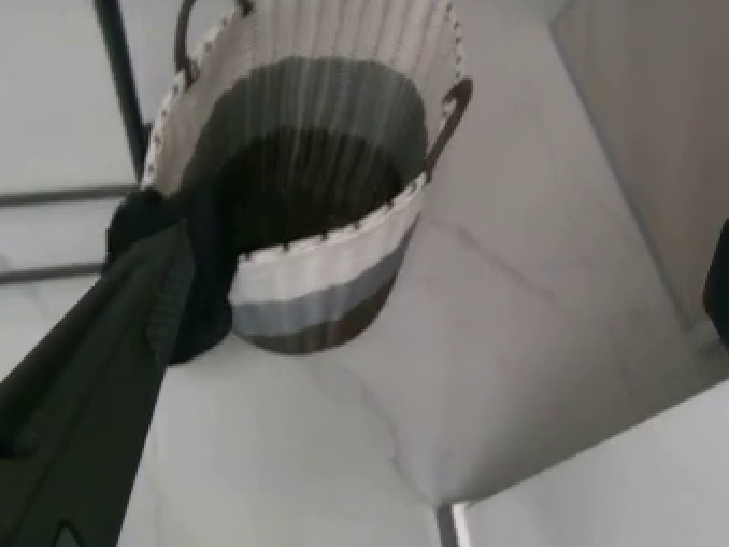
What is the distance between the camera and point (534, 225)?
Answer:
1345 mm
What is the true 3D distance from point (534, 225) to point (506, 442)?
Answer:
432 mm
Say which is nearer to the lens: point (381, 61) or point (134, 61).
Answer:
point (381, 61)
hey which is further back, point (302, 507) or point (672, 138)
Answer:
point (672, 138)
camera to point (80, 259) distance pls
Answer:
1161 mm
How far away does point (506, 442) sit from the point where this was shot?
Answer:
1153 mm
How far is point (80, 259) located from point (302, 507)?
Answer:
536 mm
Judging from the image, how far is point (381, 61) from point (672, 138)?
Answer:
613 mm
